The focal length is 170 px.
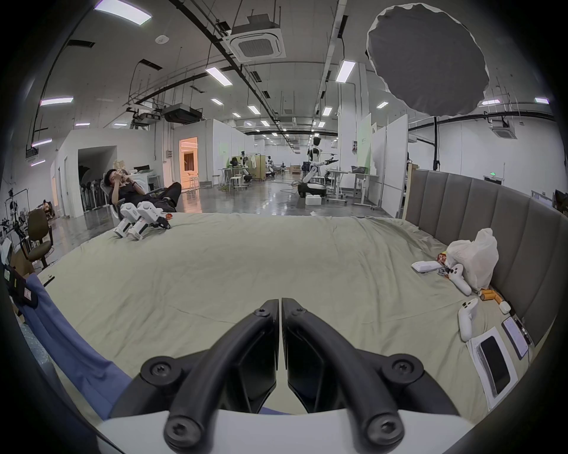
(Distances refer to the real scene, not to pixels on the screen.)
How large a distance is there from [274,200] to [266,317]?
3.90m

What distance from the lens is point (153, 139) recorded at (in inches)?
203.16

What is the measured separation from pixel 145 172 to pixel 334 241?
297.1cm

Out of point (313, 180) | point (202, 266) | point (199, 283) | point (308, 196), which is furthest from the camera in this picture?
point (313, 180)

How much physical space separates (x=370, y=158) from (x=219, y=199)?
151.25 inches

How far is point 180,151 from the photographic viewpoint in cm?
605.9

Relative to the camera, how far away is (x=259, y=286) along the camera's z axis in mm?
414

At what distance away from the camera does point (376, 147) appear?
3203 millimetres

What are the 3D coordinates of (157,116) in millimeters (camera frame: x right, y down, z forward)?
(-5382, -4725, 4701)

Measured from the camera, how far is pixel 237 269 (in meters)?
0.48

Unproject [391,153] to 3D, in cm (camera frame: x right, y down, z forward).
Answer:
(196.4, -136.7, 249.6)

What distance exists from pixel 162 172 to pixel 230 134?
11.181ft

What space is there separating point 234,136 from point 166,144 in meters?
3.10

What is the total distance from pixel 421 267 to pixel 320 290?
1.186 feet

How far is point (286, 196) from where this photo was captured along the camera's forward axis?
4338mm

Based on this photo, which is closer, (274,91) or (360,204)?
(360,204)

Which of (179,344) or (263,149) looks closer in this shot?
(179,344)

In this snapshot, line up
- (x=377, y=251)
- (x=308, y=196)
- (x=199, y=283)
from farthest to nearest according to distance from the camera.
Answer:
(x=308, y=196) > (x=377, y=251) > (x=199, y=283)

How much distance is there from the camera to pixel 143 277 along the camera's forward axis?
387 millimetres

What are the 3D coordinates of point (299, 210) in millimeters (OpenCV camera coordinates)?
(295, -329, 3188)

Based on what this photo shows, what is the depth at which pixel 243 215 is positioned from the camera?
999 mm

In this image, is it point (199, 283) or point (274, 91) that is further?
point (274, 91)

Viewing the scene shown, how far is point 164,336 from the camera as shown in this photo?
0.23 meters
